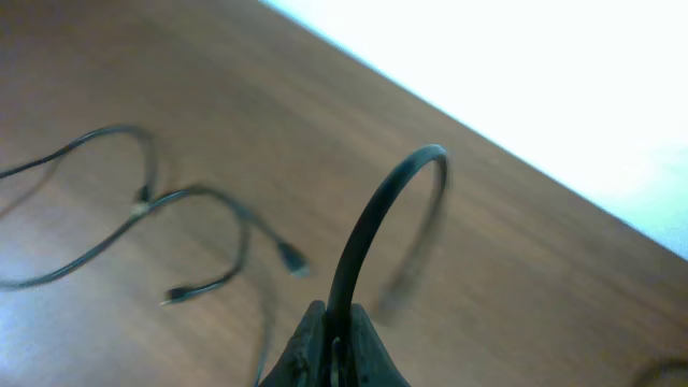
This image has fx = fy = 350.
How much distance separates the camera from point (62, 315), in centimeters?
37.9 cm
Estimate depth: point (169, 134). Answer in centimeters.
48.5 cm
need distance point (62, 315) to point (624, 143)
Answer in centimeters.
68.4 cm
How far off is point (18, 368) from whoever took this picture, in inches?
14.0 in
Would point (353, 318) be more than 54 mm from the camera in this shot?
yes
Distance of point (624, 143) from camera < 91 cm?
yes
